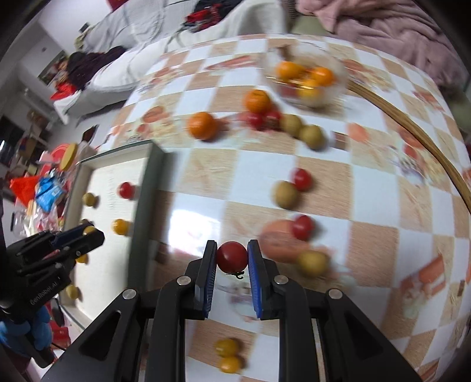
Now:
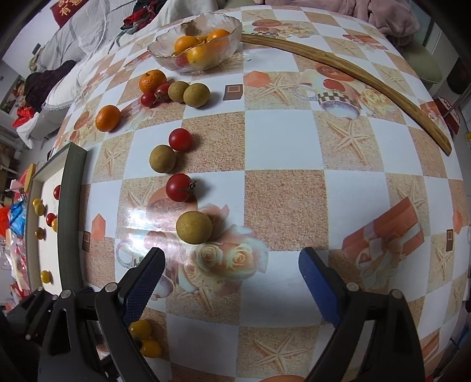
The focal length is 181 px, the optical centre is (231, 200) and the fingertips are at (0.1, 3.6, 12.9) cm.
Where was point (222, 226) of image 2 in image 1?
[328, 264]
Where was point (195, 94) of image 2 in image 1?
[314, 136]
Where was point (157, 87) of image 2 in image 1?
[267, 111]
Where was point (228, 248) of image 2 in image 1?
[329, 281]
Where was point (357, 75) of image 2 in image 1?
[425, 144]
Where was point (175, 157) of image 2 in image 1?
[297, 195]
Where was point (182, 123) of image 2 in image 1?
[299, 161]
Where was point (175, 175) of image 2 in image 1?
[302, 216]
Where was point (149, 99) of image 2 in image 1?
[258, 122]
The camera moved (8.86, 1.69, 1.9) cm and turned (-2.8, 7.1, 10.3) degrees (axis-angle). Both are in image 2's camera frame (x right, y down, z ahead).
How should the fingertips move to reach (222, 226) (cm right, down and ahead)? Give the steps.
In image 1: (328, 264)
Lens distortion: too large to triangulate
Depth ≈ 14.0 cm
Right of the camera = (x − centre x) × depth ÷ focal length = (222 − 231) × 14.0 ÷ 181 = -0.7 cm
Down from the camera = (y − centre y) × depth ÷ focal length = (226 − 200) × 14.0 ÷ 181 = 2.0 cm
Offset = (right, down, depth) − fingertips = (-0.7, 2.0, 14.0) − (0.1, 3.6, 12.9) = (-0.8, -1.6, 1.1) cm
If I closed now, would that point be between the fingertips? maybe
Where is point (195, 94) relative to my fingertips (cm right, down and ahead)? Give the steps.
In image 1: (314, 136)
Lens distortion: too large to triangulate
Depth ≈ 15.3 cm
Right of the camera ≈ -3.5 cm
Down from the camera ≈ -10.4 cm
Offset = (right, down, depth) − fingertips = (-3.5, -10.4, 15.3) − (0.1, 3.6, 12.9) = (-3.6, -14.0, 2.4) cm
If I closed now, would that point be between the fingertips? no
